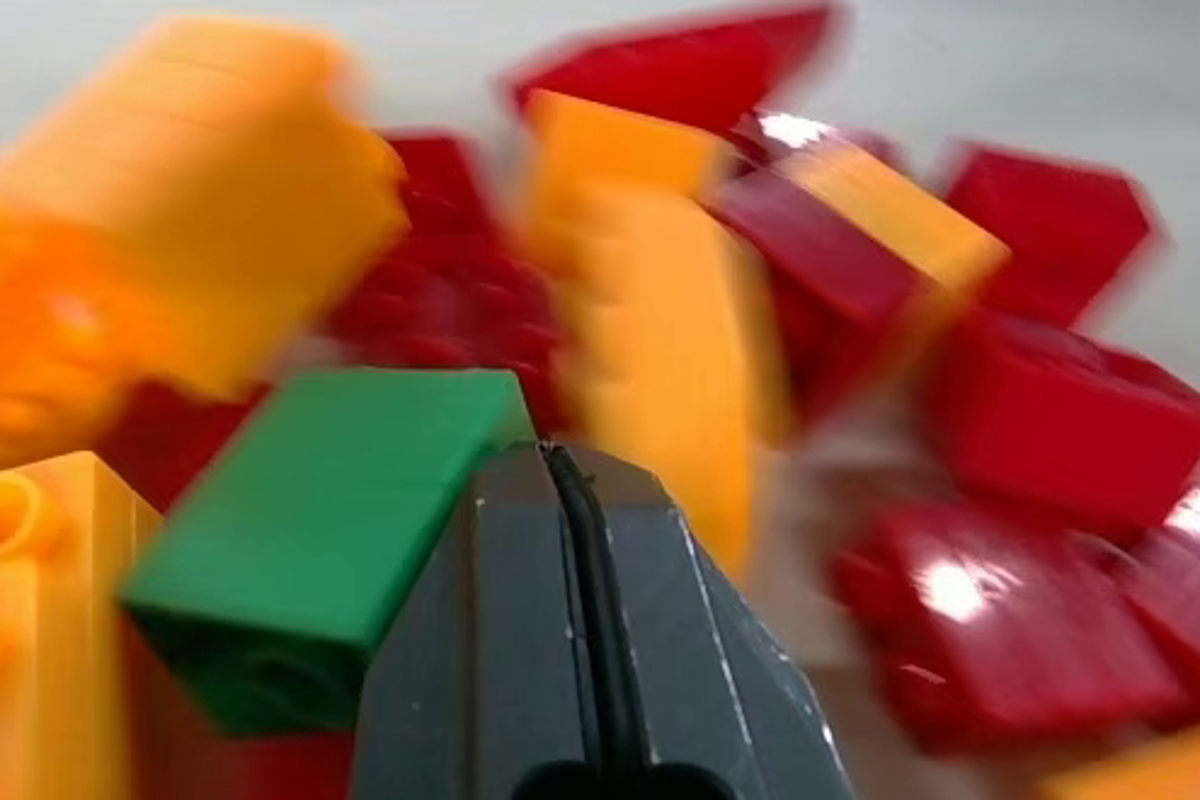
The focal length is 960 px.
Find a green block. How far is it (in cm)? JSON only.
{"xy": [272, 583], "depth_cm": 8.5}
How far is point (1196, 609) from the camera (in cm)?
12.6
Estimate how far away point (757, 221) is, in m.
0.151
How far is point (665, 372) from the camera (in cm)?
12.7
